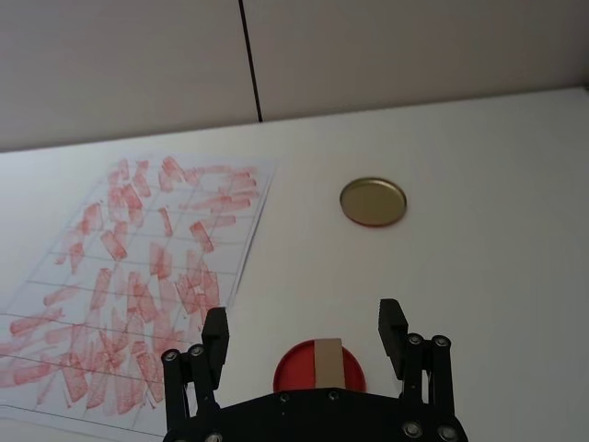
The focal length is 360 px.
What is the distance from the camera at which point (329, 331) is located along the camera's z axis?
0.27 m

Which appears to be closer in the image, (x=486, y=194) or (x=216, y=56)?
(x=486, y=194)

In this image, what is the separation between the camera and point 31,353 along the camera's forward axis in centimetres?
28.0

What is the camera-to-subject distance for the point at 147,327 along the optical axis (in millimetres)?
287

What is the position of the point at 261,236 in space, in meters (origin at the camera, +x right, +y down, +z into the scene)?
(-0.029, 0.014, 0.339)

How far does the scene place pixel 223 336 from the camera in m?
0.16

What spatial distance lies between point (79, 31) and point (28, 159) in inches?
7.00

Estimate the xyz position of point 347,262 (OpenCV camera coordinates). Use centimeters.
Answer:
(4.7, 3.6, 31.3)

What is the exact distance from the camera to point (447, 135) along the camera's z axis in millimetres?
415

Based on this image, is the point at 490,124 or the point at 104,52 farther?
the point at 490,124

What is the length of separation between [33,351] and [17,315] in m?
0.04

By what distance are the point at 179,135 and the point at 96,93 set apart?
10.3 cm

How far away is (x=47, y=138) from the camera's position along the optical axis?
462 millimetres

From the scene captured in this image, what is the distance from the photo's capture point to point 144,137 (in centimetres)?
45.7

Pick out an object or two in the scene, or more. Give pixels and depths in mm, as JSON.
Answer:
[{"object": "glossy red disc", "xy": [293, 366], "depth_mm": 255}, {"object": "metallic gold disc", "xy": [372, 202], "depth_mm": 353}]

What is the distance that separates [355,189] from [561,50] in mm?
306

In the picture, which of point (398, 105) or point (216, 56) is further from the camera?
point (398, 105)

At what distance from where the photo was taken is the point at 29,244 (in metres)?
0.35
